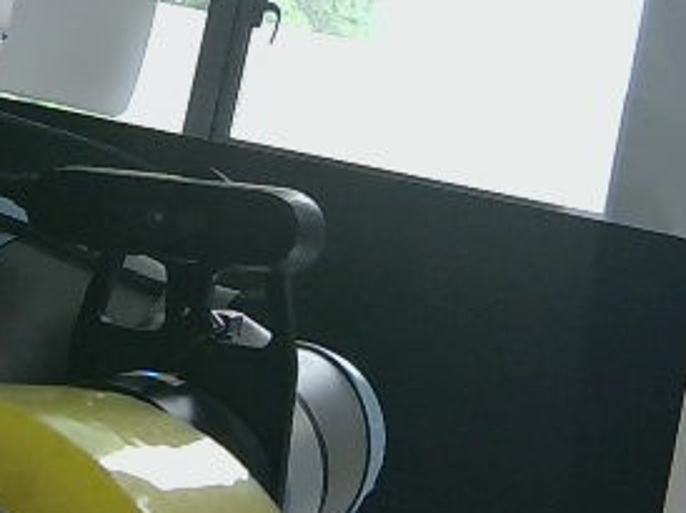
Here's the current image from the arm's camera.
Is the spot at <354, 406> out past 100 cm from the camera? no
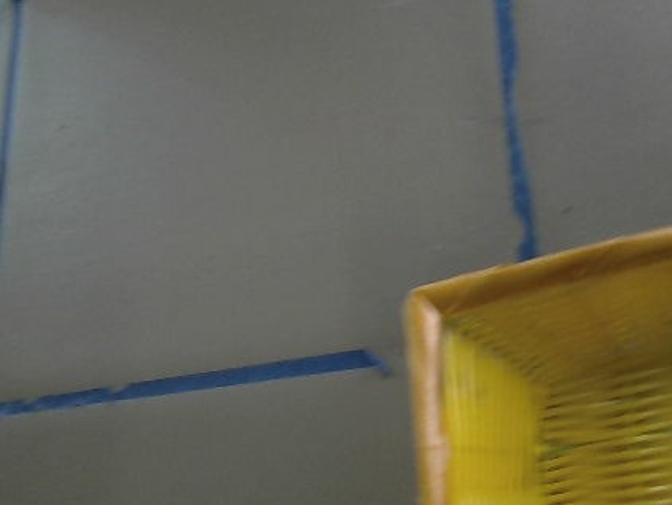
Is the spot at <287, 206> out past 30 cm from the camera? yes
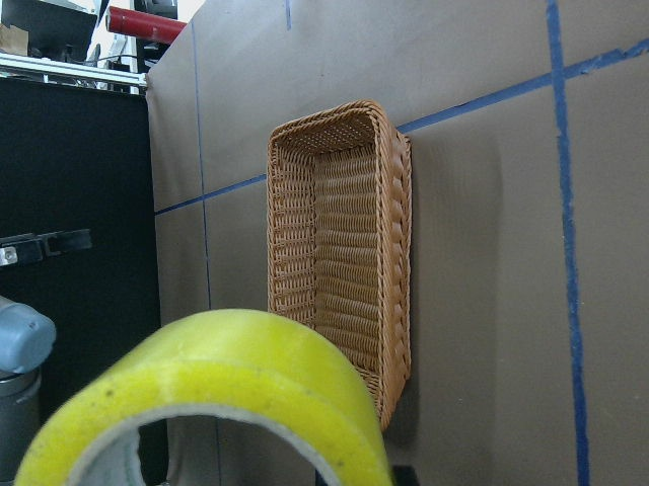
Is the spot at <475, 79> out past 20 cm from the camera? yes
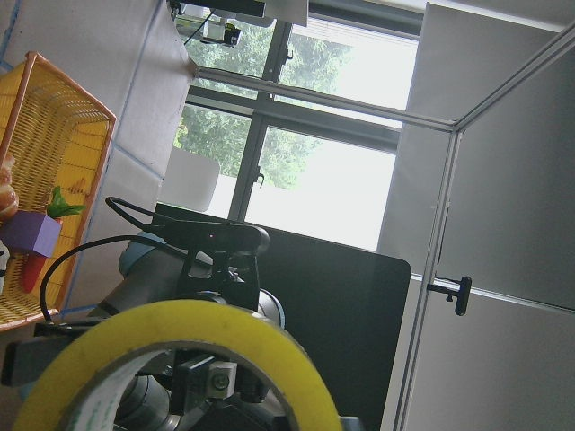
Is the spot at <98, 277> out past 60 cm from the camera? yes
